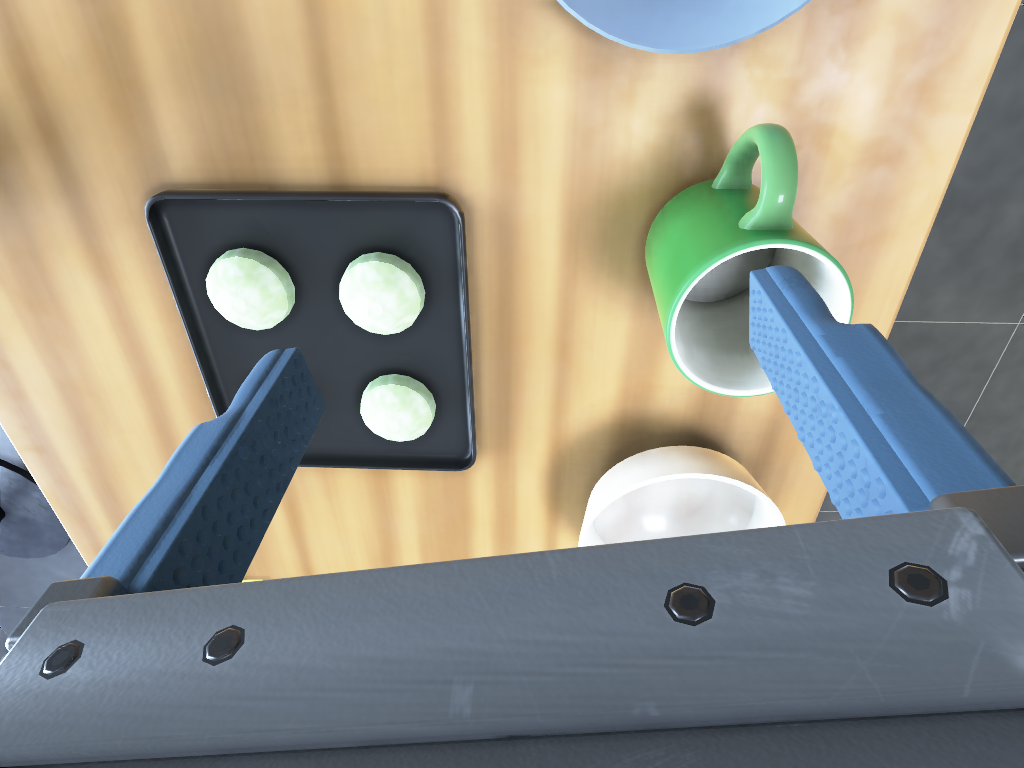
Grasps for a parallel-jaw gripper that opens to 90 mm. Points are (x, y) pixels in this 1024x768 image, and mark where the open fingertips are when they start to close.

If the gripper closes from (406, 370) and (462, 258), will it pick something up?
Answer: No

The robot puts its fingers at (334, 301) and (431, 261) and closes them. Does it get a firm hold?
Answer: Yes

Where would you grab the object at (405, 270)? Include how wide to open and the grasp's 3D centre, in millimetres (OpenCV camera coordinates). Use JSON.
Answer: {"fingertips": [[332, 256], [438, 311]], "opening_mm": 69, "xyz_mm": [-75, -59, 366]}

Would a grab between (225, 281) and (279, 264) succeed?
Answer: No

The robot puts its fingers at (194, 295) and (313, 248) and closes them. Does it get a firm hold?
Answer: Yes

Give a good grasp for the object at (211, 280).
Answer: [[209, 239], [307, 318]]

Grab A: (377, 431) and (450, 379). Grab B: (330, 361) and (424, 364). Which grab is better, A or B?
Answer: A

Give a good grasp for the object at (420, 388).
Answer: [[351, 379], [450, 412]]

